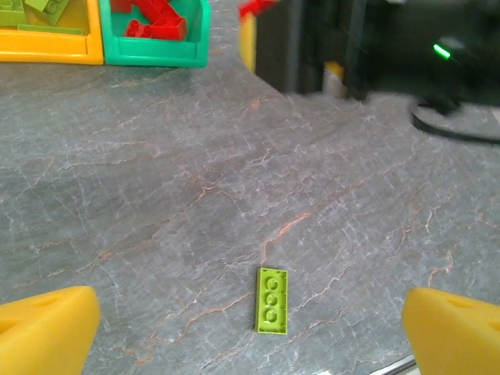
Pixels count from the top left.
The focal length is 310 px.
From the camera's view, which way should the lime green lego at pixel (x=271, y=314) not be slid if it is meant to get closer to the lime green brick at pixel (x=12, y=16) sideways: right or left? right
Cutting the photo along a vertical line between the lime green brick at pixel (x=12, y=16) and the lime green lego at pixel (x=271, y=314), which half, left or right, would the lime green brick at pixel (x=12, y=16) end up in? left
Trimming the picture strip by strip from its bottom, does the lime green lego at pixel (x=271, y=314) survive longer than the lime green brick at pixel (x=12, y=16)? no
